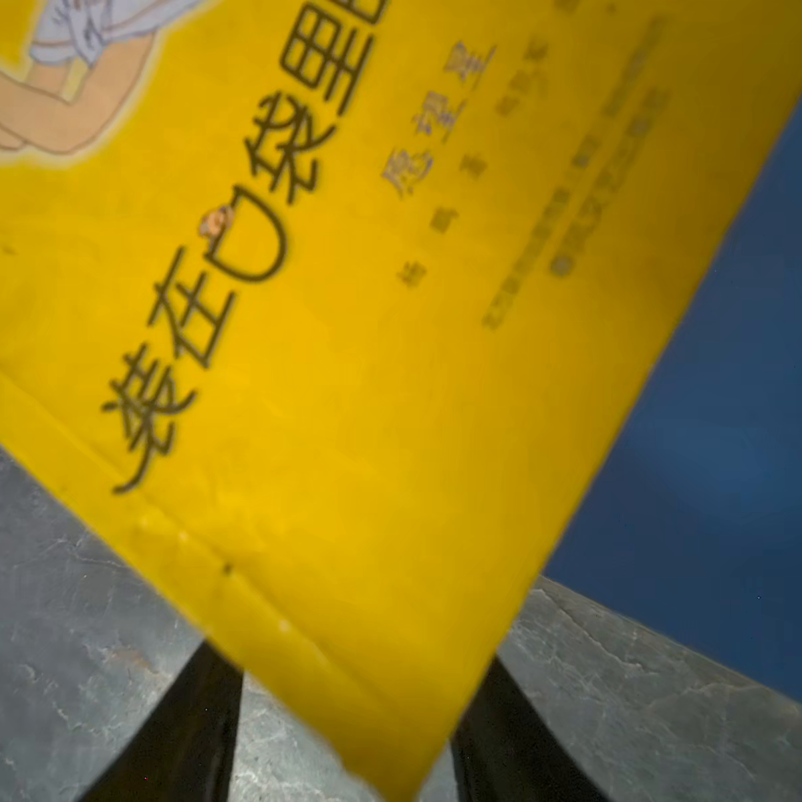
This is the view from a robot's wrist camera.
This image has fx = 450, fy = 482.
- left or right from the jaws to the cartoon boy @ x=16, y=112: left
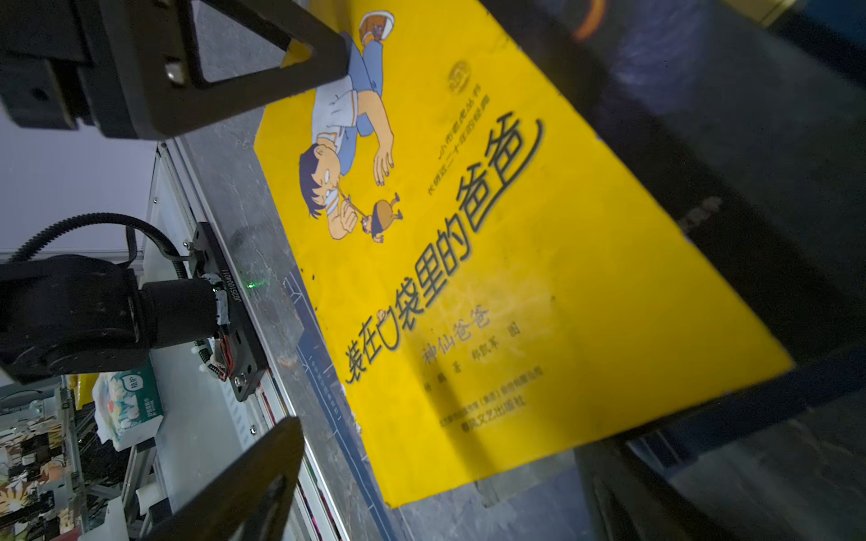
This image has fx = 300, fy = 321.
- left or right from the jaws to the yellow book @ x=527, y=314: right
